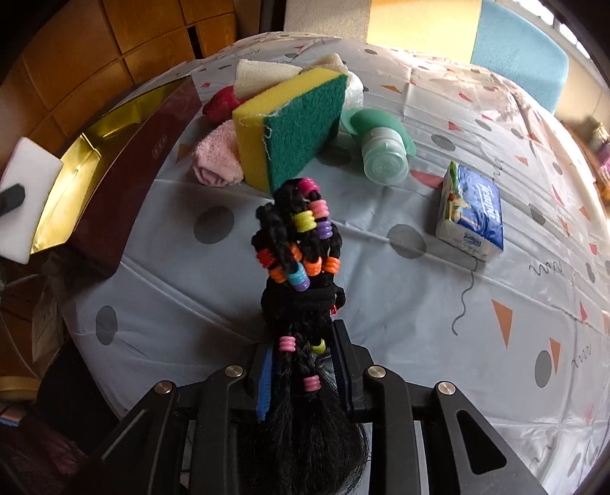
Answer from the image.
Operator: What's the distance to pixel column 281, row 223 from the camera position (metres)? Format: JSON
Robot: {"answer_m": 0.088}
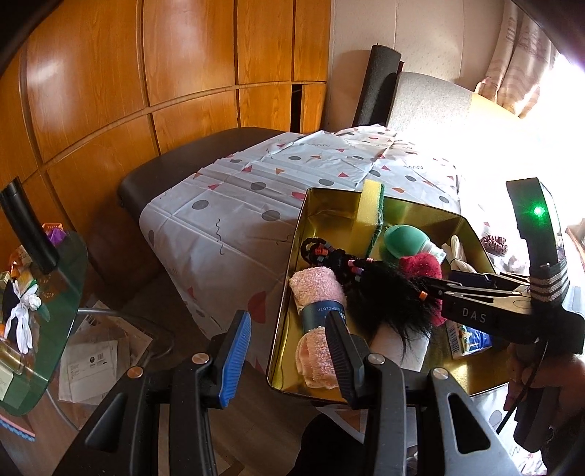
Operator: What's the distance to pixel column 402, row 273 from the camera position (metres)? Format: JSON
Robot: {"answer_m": 0.212}
